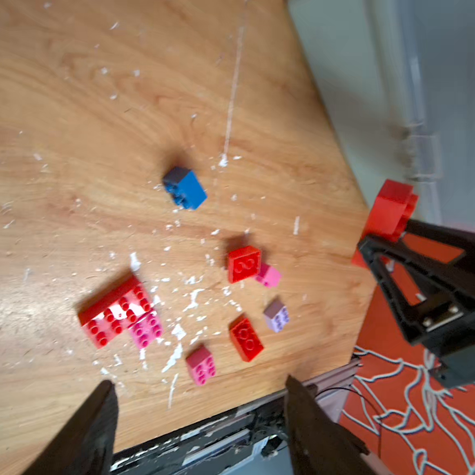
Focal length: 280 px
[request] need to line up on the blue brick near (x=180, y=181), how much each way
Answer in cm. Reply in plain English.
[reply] The move is 1.5 centimetres left and 1.8 centimetres up.
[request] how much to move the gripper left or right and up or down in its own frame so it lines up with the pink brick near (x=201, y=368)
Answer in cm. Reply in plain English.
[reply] Aligning the claw with the pink brick near (x=201, y=368) in the tool frame takes 0.6 centimetres right and 20.3 centimetres down.
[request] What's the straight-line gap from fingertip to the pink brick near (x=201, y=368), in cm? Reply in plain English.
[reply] I'd put it at 26.7 centimetres.
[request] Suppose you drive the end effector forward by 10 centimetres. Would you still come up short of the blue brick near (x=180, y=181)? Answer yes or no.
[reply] yes
